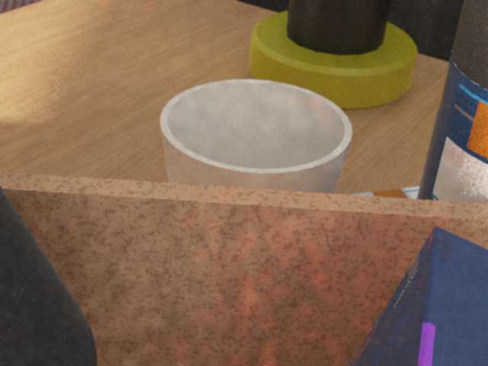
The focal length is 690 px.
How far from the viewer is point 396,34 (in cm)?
58.0

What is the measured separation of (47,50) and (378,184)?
0.317 meters

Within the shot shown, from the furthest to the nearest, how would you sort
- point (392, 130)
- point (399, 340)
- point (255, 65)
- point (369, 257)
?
point (255, 65)
point (392, 130)
point (369, 257)
point (399, 340)

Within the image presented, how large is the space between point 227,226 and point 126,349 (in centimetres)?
7.0

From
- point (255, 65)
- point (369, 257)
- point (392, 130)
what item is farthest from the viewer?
point (255, 65)

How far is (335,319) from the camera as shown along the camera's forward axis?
24.4cm

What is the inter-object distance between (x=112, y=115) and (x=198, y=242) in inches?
11.87

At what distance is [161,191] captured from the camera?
221 mm

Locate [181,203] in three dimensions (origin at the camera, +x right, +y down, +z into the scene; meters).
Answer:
(-0.020, 0.007, 0.219)

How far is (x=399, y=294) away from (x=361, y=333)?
0.060 m

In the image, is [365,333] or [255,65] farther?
[255,65]

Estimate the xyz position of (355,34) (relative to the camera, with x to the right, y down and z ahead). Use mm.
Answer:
(85, -113, 530)

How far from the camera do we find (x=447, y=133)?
25.1cm

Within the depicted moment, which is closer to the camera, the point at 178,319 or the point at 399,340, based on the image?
the point at 399,340

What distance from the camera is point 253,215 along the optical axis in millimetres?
220

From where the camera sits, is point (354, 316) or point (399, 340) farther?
point (354, 316)

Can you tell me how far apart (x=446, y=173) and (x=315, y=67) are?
10.95 inches

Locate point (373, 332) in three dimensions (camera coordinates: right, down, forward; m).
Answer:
(0.038, 0.044, 0.205)

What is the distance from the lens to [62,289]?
16.8 cm

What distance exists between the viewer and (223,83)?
1.049 feet

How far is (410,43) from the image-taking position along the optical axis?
0.566 meters

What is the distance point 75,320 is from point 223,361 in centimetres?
10.2

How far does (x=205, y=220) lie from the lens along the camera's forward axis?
0.222 metres
